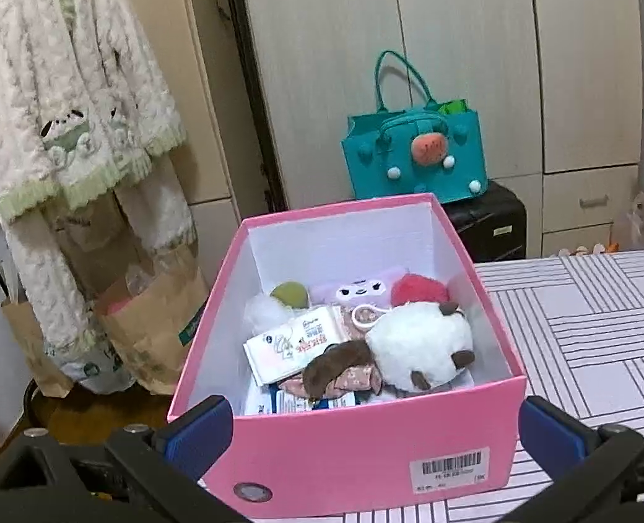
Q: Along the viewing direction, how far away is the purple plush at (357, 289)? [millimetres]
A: 460 mm
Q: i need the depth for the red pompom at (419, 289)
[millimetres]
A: 430 mm
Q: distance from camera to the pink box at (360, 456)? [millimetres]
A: 245 mm
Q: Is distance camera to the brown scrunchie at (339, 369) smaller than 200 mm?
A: Nope
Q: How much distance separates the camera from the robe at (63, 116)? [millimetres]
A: 790 mm
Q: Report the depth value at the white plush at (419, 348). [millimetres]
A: 334 mm
